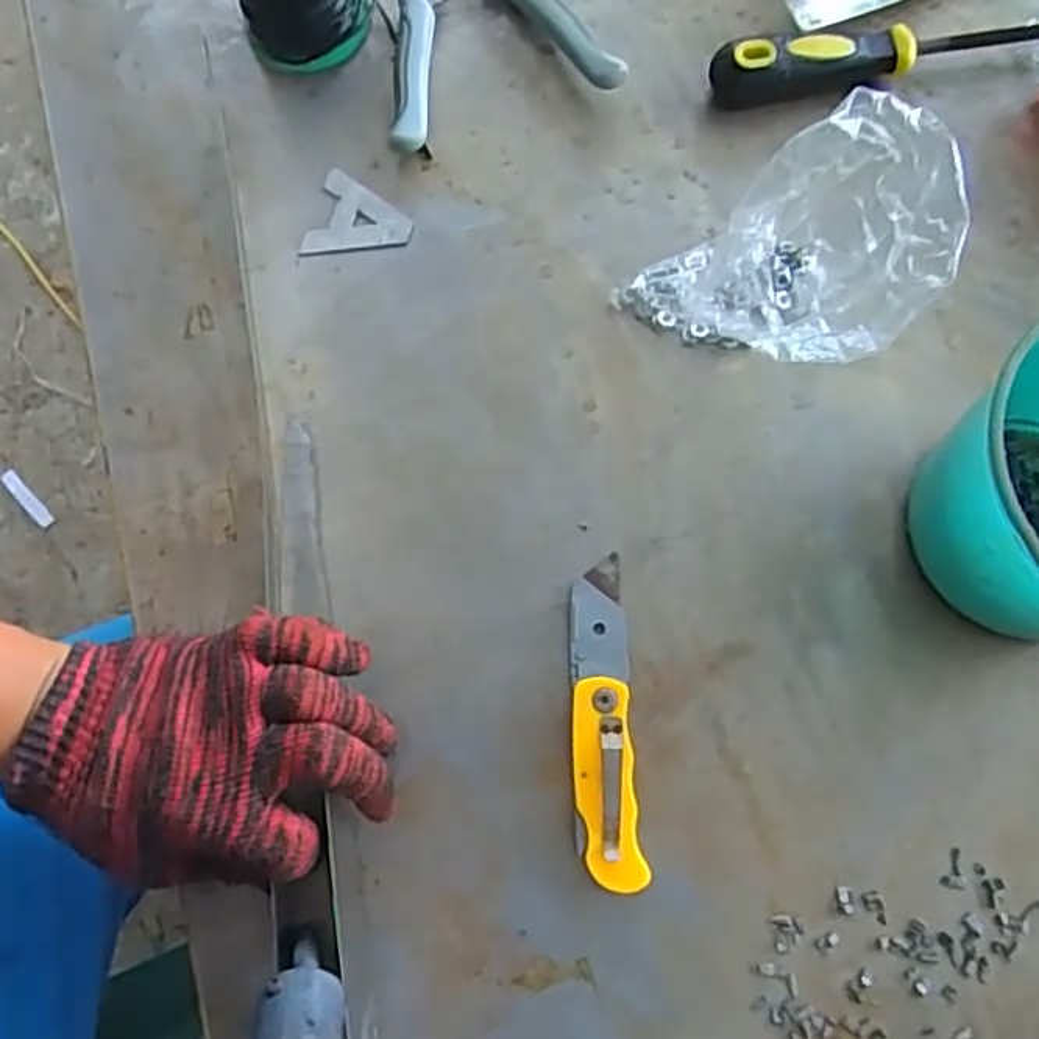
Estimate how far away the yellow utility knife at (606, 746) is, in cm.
39.8
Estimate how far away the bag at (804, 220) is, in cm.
38.6
